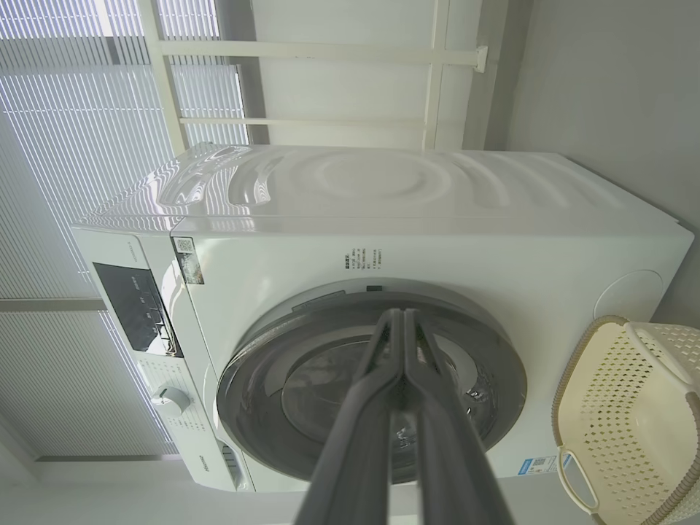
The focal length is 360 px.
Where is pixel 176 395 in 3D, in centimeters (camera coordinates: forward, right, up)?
(59.8, -28.2, -21.6)

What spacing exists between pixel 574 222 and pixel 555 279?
0.09 metres

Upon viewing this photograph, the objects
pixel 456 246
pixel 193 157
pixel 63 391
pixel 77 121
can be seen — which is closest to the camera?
pixel 456 246

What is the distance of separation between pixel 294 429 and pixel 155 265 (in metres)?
0.36

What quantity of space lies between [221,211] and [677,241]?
0.63m

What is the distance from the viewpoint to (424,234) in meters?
0.45

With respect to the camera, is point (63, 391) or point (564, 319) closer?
point (564, 319)

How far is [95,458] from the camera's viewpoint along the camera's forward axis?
247.3cm

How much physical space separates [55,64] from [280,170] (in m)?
1.36

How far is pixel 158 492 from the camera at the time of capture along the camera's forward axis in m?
2.17

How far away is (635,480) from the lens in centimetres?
50.1

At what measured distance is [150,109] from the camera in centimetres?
150.3

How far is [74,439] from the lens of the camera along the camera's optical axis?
2.39 m

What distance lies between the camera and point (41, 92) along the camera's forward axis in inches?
59.03

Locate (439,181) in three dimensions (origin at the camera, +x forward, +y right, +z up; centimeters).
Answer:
(62.9, 15.5, 14.2)

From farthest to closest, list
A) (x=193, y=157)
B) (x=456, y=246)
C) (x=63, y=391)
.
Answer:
(x=63, y=391) → (x=193, y=157) → (x=456, y=246)

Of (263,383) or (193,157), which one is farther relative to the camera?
(193,157)

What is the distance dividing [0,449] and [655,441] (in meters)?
3.20

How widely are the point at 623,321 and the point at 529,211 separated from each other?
0.20 meters

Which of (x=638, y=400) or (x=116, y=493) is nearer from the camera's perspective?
(x=638, y=400)

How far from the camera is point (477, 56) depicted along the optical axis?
3.887 ft

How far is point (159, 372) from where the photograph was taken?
0.58 m

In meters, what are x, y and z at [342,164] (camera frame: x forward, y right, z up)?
(0.719, -0.015, 0.189)
